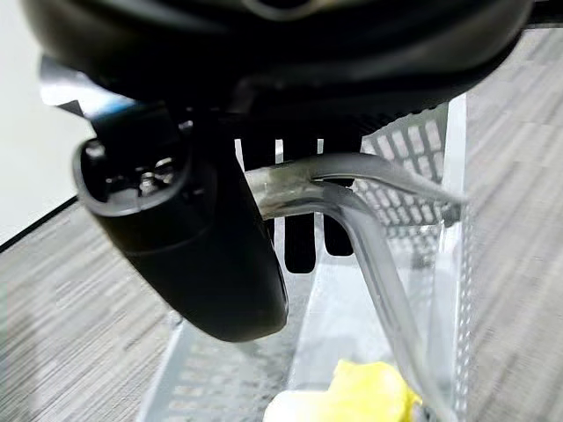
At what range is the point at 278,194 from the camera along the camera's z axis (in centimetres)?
9.3

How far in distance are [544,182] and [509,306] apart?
437 millimetres

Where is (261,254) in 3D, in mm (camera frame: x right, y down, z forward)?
(-5, 10, 71)

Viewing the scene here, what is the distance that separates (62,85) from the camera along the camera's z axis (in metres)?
0.051

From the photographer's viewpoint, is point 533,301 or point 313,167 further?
point 533,301

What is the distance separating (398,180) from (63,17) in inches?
4.80

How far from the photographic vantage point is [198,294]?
0.225 ft

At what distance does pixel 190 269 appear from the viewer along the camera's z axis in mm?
62

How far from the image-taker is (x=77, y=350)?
990 mm

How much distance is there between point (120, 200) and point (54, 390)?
126.3cm

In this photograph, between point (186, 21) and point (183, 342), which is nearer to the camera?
point (186, 21)

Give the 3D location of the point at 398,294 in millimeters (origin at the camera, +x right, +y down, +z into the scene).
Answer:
(61, 38, 134)

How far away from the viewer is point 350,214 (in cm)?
9.8

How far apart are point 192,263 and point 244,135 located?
3.6 centimetres

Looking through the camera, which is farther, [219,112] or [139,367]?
[139,367]

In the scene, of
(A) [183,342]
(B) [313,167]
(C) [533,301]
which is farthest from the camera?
(C) [533,301]

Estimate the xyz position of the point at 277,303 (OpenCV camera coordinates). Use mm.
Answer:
(-1, 27, 83)

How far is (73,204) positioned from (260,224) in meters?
2.112

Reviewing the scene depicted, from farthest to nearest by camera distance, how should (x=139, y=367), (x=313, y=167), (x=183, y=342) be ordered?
(x=139, y=367), (x=183, y=342), (x=313, y=167)

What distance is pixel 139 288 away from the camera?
3.701 feet

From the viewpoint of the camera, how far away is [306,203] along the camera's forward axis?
0.094 m

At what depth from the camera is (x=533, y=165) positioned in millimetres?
816
